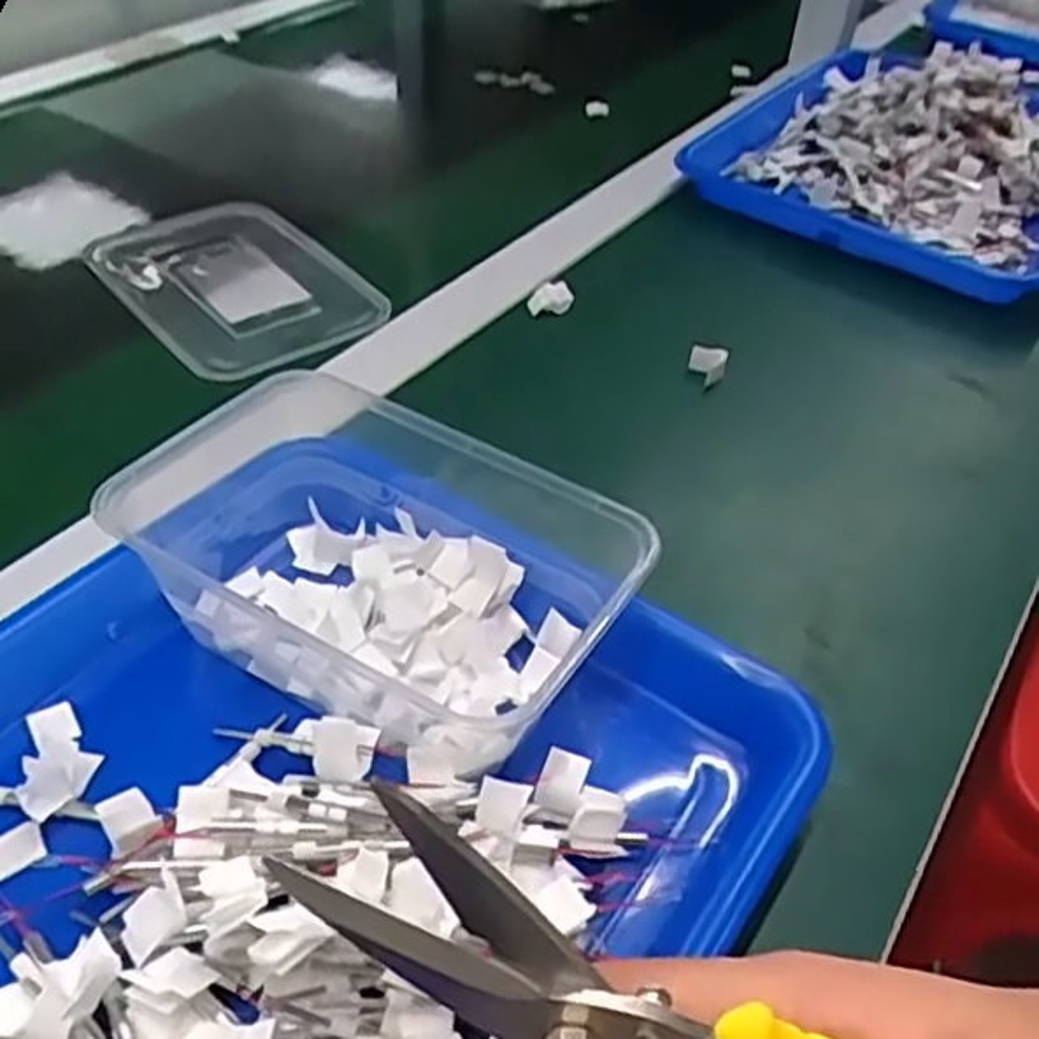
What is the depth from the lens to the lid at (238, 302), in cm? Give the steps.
Opposite edges: (86, 250), (389, 314)
Real size across the view ≈ 17.4 cm
Size in the image = sqrt((389 - 86)^2 + (314 - 250)^2) = 310 px
Focal length ≈ 1010 px
Depth = focal length * real size / size in the image = 1010 * 17.4 / 310 = 56.7 cm
